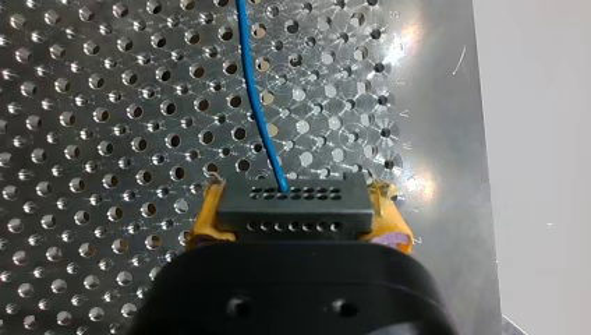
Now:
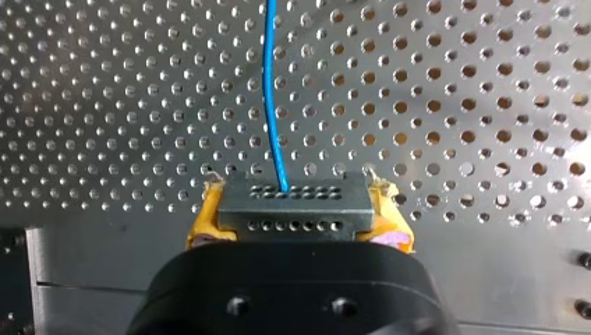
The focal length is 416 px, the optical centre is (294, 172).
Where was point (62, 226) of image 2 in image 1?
out of view
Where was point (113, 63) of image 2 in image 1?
out of view
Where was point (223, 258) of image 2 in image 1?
on the gripper
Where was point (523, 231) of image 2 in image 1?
out of view
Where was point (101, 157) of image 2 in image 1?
out of view
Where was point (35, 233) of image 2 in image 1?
out of view
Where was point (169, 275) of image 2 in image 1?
on the gripper
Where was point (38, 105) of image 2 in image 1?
out of view
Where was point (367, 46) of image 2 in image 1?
out of view
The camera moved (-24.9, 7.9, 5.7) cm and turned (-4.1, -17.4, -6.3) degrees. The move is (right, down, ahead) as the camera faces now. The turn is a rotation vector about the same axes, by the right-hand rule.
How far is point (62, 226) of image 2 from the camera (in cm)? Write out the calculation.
Match in image 1: out of view, so can't triangulate
Depth ≈ 35.0 cm
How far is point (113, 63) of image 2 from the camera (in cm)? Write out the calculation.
Match in image 1: out of view, so can't triangulate
Depth ≈ 32.1 cm
